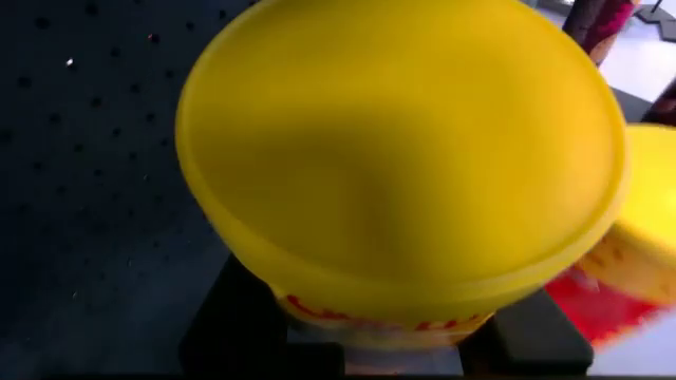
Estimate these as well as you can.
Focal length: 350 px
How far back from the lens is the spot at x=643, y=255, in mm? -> Roughly 135 millimetres.
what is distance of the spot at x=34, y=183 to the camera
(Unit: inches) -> Roughly 9.8 inches.
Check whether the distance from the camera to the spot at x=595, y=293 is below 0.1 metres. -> No.
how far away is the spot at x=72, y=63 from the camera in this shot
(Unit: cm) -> Roughly 22.8 centimetres.
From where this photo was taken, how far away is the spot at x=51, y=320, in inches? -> Roughly 12.0 inches.
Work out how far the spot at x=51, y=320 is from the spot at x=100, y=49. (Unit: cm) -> Roughly 24.3 centimetres.
